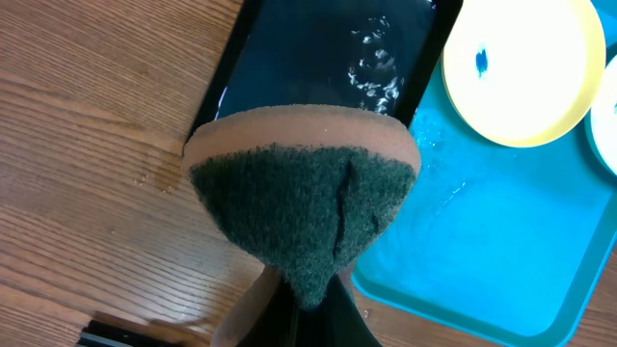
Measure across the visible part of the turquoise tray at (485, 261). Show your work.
True size: about 22.3 cm
Opposite edges: (456, 328), (526, 148)
Apparent size = sqrt((526 - 456)^2 + (328 - 148)^2) = 193 px
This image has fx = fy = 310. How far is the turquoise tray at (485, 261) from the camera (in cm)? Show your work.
Depth = focal length * true size / apparent size = 310 * 22.3 / 193 = 35.8 cm
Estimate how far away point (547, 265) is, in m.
0.376
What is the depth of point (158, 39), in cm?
30.4
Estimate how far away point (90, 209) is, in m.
0.309
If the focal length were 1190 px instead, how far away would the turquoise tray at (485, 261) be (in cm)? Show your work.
Depth = focal length * true size / apparent size = 1190 * 22.3 / 193 = 137.5 cm
